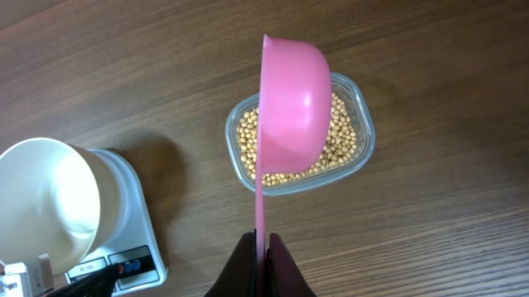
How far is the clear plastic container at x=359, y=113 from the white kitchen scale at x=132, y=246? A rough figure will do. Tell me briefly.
Straight line: 0.35 meters.
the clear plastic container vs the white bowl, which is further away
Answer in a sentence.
The white bowl sits farther back.
